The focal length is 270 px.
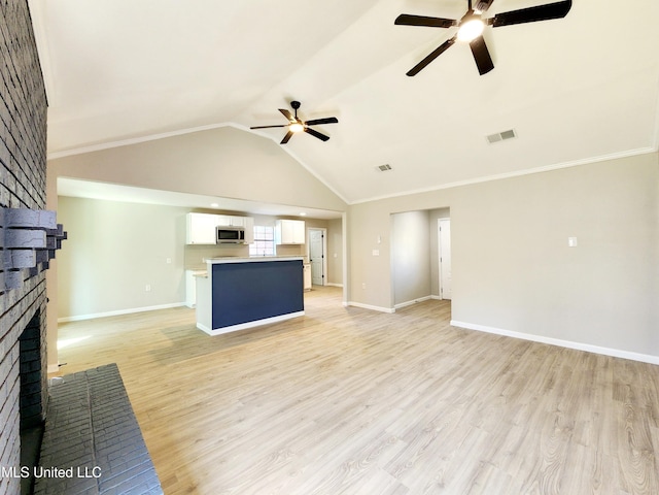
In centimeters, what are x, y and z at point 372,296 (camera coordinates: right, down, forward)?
(95, 109, 605)

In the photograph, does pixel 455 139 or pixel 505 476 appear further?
pixel 455 139

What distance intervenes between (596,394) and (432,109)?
11.2ft

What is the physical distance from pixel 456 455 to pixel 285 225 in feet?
23.4

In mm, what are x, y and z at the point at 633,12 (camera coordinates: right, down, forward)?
(2324, -1790, 2074)

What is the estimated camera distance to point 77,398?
2016mm

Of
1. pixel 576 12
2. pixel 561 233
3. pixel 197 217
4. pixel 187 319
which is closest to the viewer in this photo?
pixel 576 12

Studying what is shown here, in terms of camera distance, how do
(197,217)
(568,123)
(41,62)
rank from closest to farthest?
(41,62) < (568,123) < (197,217)

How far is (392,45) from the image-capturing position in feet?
8.65

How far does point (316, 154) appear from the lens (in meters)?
5.04

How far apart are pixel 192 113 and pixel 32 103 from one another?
6.63 feet

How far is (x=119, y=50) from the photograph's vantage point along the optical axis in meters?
1.57

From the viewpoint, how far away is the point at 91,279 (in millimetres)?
5375

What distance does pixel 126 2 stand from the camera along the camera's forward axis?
1.28 m

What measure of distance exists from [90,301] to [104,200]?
2.03 metres

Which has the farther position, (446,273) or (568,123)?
(446,273)

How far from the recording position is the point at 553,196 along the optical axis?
377 cm

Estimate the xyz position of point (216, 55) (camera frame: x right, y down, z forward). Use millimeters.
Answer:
(-832, -1417, 2004)

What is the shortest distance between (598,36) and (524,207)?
2177mm

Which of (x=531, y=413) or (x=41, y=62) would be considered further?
(x=531, y=413)

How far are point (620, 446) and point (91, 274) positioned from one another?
763 centimetres

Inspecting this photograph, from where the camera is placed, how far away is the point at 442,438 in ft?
6.47

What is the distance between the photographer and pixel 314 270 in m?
9.89
